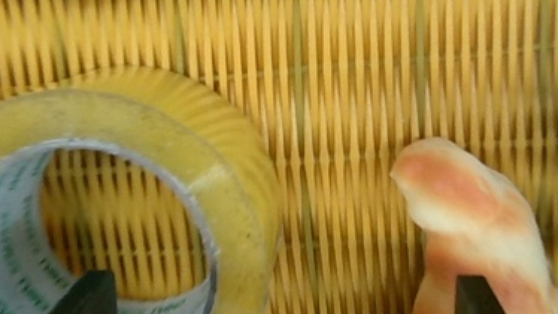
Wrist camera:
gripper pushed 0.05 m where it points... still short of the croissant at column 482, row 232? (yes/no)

no

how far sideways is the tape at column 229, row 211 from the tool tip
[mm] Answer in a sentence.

With respect to the gripper tips, the lateral displacement of the tape at column 229, row 211 is 18 mm left.

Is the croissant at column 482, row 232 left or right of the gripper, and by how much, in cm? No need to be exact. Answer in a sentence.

The side offset from the fingertips to the croissant at column 482, row 232 works out to 6 cm right.

